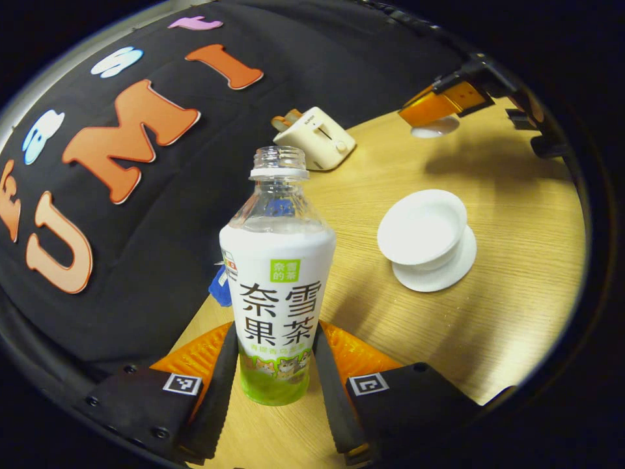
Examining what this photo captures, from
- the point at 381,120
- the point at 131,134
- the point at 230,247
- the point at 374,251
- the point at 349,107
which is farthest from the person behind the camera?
the point at 349,107

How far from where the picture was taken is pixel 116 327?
0.284 m

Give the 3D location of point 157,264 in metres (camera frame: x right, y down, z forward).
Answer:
(-0.315, 0.070, 0.336)

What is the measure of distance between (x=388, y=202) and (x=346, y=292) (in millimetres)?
123

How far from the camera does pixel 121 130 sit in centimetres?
22.7

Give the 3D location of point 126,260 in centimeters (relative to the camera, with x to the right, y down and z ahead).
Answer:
(-36.9, 5.9, 29.1)

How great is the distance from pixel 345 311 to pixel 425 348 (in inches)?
3.47

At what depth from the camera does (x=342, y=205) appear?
294mm

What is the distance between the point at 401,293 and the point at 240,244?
0.138 meters

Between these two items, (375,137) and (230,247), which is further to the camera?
(375,137)

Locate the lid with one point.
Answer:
[433, 128]

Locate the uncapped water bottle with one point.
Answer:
(277, 286)

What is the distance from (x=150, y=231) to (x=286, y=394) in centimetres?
39.5

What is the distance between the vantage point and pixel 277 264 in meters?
0.072

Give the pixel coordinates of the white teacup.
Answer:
(422, 228)

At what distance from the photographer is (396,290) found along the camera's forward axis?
158mm

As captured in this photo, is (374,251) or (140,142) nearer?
(374,251)

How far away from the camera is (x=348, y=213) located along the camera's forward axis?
27.3 cm

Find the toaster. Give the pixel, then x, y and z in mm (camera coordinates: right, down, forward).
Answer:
(316,138), at (14, -183, 318)

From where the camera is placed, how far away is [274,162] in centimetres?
8.4

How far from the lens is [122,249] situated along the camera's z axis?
0.924 feet
